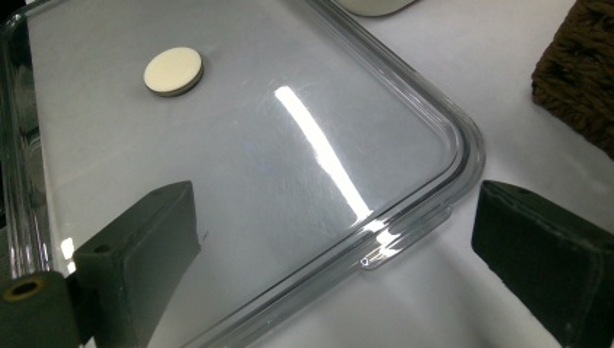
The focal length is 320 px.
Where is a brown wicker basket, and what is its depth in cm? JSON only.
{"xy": [574, 71], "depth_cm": 12.2}
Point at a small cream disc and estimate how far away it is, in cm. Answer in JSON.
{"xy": [173, 70], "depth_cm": 18.1}
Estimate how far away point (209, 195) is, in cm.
14.4
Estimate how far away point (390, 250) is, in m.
0.120
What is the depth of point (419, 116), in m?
0.147
